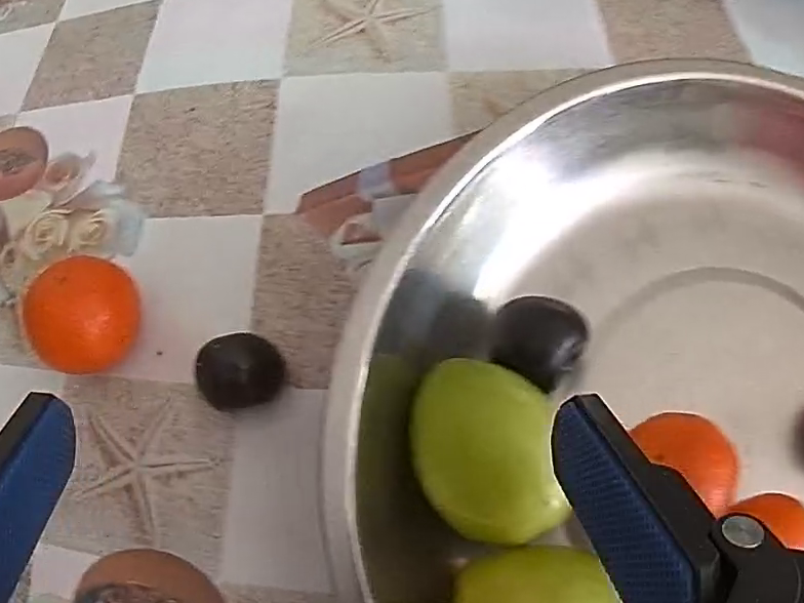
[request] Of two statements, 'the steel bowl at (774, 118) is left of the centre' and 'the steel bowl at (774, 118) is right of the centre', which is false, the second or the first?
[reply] the first
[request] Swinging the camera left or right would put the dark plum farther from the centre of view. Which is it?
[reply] right
